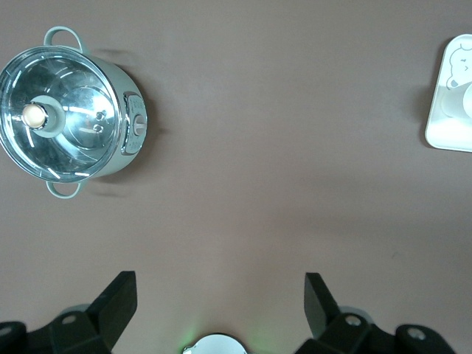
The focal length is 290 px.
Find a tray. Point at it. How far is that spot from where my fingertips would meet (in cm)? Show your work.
Where the fingertips would meet: pixel (220, 288), depth ~ 16.4 cm
Tray: pixel (442, 136), depth ~ 58.6 cm
Ahead = object depth - fingertip depth = 58.6 - 16.4 = 42.2 cm
Right of the fingertips ~ 43.4 cm
Down from the fingertips ~ -15.2 cm
Distance = sqrt(ahead**2 + right**2 + down**2) = sqrt(42.2**2 + 43.4**2 + (-15.2)**2) = 62.4 cm
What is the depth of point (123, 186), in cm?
66.5
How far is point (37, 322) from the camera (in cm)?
75.0
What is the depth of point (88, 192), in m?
0.674
